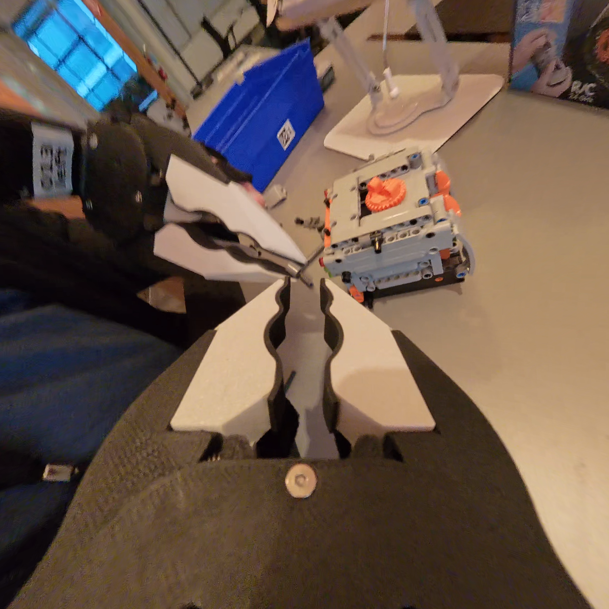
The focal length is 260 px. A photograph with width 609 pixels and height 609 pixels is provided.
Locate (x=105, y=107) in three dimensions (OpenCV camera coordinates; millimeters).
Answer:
(-3309, -3277, 4247)

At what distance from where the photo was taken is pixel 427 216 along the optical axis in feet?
0.547

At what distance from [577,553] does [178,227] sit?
0.979 feet

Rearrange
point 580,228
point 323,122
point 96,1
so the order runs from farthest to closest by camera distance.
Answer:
point 96,1 → point 323,122 → point 580,228

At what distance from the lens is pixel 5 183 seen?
4.95 inches

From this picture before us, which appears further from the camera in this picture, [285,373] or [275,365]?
[285,373]

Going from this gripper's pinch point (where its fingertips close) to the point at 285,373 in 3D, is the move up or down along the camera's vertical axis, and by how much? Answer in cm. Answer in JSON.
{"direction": "down", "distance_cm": 9.2}

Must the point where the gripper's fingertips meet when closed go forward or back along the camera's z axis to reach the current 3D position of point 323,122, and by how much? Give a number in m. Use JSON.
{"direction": "forward", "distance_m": 0.354}

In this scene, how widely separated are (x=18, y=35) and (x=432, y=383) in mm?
6426

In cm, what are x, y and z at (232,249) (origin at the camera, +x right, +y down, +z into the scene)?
(-4.8, -3.6, 17.0)

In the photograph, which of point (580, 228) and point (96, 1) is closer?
point (580, 228)

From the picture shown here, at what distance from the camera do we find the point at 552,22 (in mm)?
237

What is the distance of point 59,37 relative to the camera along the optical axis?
12.195 ft

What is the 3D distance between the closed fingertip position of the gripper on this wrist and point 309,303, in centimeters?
16.2

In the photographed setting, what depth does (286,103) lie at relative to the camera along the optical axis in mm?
463

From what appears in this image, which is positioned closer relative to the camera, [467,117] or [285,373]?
[285,373]

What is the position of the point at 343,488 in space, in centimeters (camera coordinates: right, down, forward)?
(0.7, 3.5, 4.8)

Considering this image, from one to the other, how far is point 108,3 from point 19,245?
6281 millimetres

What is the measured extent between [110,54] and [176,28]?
1198mm

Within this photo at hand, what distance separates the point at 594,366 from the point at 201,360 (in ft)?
0.792

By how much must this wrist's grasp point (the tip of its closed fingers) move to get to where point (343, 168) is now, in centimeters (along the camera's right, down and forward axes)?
(6.1, -20.0, 25.1)

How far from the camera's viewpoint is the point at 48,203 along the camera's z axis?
591mm

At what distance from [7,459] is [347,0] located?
49.4cm

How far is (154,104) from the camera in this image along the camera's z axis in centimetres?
364.9

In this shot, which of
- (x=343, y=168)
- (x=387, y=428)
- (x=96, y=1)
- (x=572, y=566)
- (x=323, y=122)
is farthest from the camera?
(x=96, y=1)

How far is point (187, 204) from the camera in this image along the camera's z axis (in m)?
0.160

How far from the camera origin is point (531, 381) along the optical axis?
18.1cm
